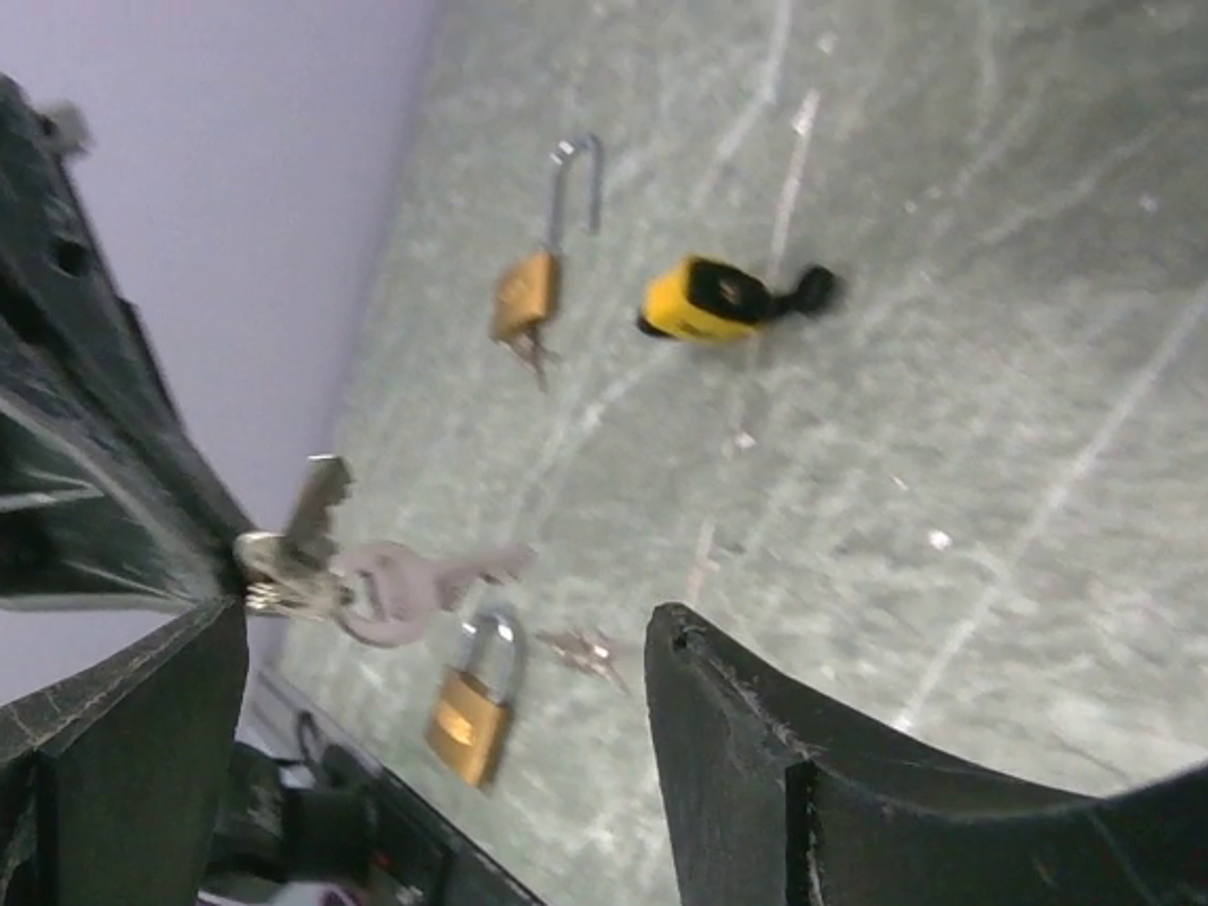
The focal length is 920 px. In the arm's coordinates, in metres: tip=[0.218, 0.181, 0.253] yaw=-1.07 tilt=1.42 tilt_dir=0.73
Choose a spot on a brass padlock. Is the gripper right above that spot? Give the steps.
Brass padlock: pixel (469, 723)
Where the gripper would land: (1149, 756)
Error right in the picture ≈ -0.349 m
Error up in the picture ≈ 0.064 m
Picture right, in the arm's axes = (cos(yaw), sin(yaw)) = (cos(-1.07), sin(-1.07)) = (0.480, -0.877)
Picture up, in the arm's axes = (-sin(yaw), cos(yaw)) = (0.877, 0.480)
Move = error right · picture right + error up · picture up = -0.349 · (0.480, -0.877) + 0.064 · (0.877, 0.480) = (-0.111, 0.337) m
Goal = tip + move = (0.218, 0.181) + (-0.111, 0.337) = (0.107, 0.518) m
Length of the move = √((-0.111)² + 0.337²) = 0.355 m
Lined up (within 0.02 m)? 0.355 ≥ 0.02, so no
